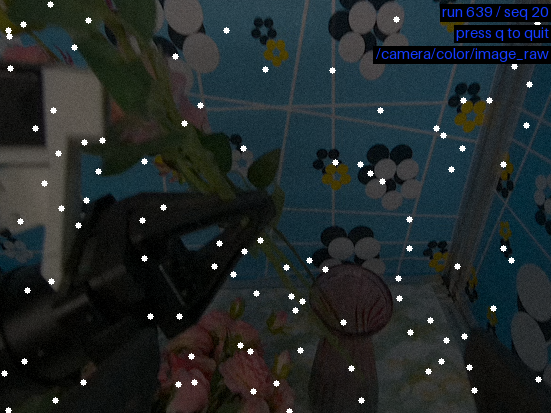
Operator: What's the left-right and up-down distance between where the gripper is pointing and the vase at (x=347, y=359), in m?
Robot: right 0.047; down 0.251
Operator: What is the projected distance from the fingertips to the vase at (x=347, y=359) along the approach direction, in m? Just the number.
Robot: 0.164
